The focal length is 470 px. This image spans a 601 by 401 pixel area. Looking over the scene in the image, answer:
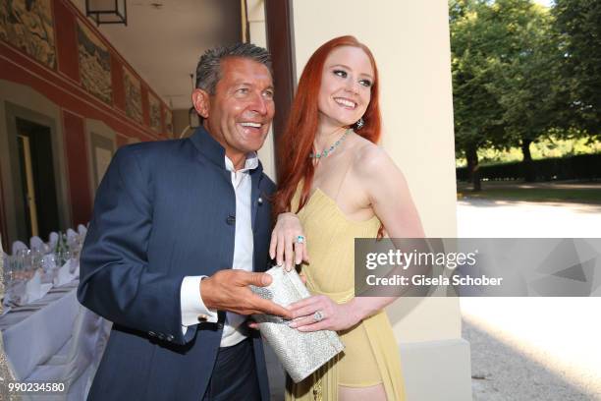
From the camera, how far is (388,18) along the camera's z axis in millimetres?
3205

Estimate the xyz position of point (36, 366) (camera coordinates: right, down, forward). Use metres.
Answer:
(-1.76, 1.11, 3.13)

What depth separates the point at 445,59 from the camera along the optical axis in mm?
3301

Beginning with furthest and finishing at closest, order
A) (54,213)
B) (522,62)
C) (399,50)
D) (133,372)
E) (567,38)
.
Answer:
(522,62) > (567,38) > (54,213) > (399,50) > (133,372)

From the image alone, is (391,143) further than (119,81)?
No

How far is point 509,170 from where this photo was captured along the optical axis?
3728 centimetres

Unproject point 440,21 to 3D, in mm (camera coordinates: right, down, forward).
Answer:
(979, -1254, 3277)

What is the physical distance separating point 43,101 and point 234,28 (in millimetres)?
5151

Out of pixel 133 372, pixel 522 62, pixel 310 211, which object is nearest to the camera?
pixel 133 372

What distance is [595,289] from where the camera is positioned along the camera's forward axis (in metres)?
6.38

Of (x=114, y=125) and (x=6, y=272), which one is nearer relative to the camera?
(x=6, y=272)

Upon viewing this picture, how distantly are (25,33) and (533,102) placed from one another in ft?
76.7

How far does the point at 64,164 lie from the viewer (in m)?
8.02

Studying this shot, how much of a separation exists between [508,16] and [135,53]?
78.0ft

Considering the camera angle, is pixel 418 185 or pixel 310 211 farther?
pixel 418 185

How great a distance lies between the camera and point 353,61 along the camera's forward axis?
1788mm

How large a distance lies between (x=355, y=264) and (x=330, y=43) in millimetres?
856

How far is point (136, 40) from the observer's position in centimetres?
1124

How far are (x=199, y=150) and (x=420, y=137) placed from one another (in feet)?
6.90

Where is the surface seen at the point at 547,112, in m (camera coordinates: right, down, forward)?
(12.39, -4.41, 23.50)

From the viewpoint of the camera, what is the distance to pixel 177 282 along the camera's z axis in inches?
50.1

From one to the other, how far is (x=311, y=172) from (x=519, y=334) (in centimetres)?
424

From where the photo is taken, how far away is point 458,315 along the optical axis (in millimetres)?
3365
